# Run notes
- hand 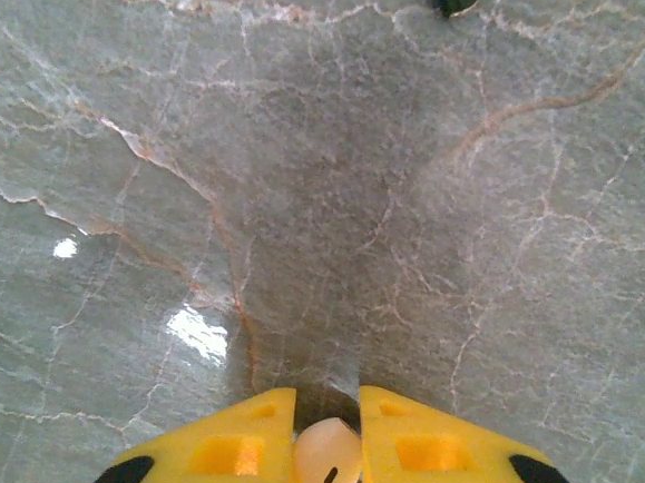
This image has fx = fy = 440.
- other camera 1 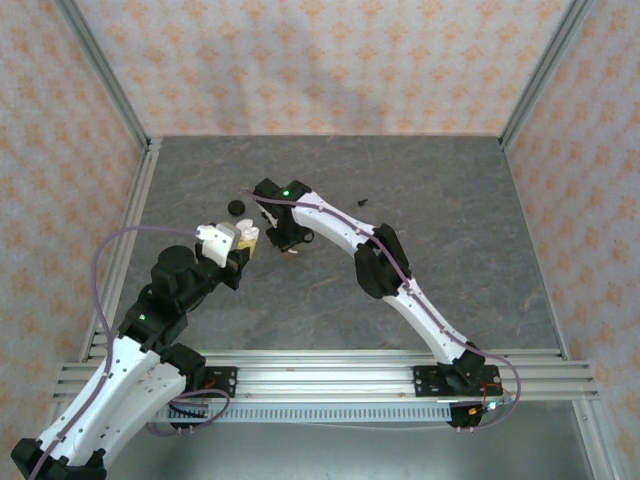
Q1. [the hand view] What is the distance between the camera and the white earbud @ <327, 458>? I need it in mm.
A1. 83 mm

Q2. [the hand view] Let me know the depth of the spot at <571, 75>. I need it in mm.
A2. 72 mm

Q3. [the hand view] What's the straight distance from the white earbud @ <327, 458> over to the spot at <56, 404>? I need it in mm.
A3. 63 mm

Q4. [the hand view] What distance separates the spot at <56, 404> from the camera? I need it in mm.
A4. 98 mm

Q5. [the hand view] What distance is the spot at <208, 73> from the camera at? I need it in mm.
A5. 75 mm

